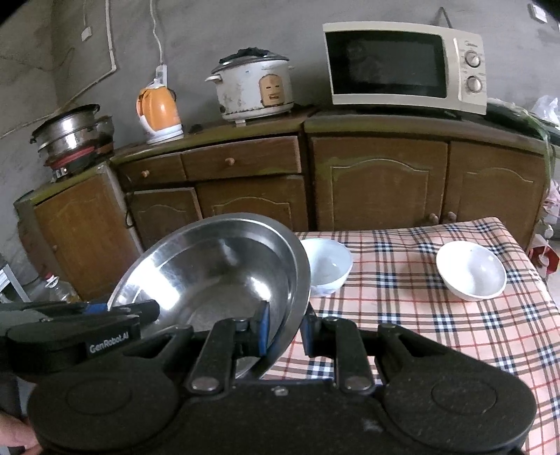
Which has the larger depth value, point <287, 204> or the bench at pixel <455, 332>?
That's point <287, 204>.
Between point <332, 172> and point <101, 209>, which is nearer the lens?
That's point <332, 172>.
Tell me by how much point <211, 121> is farther from the camera than point <138, 161>. Give it in centimetres.
Point <211, 121> is farther by 24.4cm.
camera to point <308, 43> distance pls
Give it in centimetres.
About 84.1cm.
Point <267, 29> closer than 40cm to the lens?
Nope.
How far off is point <211, 121> from the bench at pixel <455, 332> (centimetres)?
About 116.5cm, straight-line.
